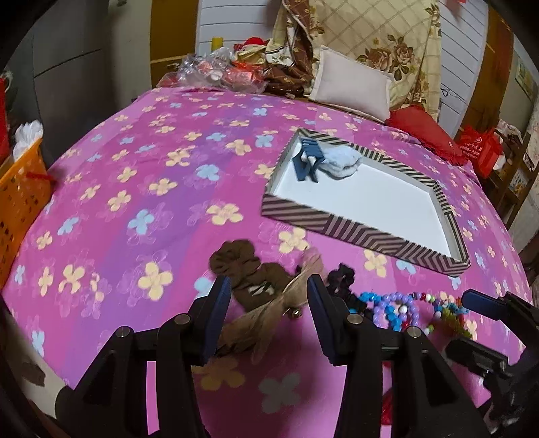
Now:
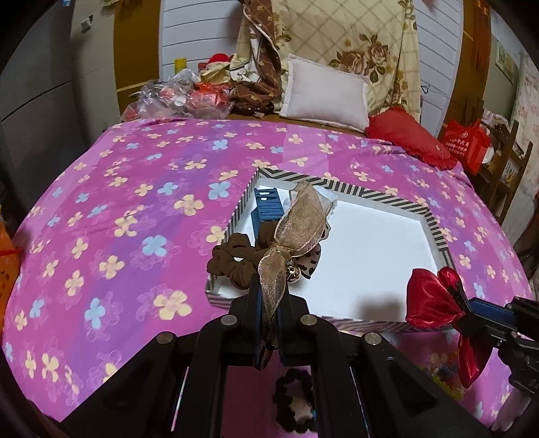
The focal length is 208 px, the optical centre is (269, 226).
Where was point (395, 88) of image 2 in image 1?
[417, 87]
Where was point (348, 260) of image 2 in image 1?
[370, 203]
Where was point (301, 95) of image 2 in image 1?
[330, 83]
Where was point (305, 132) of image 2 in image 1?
[333, 113]
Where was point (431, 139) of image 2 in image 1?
[446, 137]
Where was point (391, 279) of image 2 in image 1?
[404, 224]
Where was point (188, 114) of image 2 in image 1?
[225, 86]
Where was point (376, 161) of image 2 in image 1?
[394, 144]
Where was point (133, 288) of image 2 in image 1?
[185, 201]
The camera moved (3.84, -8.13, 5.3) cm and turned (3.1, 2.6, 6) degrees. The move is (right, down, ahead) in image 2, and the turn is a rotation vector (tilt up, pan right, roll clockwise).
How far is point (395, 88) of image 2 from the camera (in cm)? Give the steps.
In image 1: (417, 87)
Lens distortion: too large to triangulate
Depth ≈ 71.9 cm
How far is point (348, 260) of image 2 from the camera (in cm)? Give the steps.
In image 1: (370, 203)
Lens distortion: too large to triangulate
Depth ≈ 25.8 cm
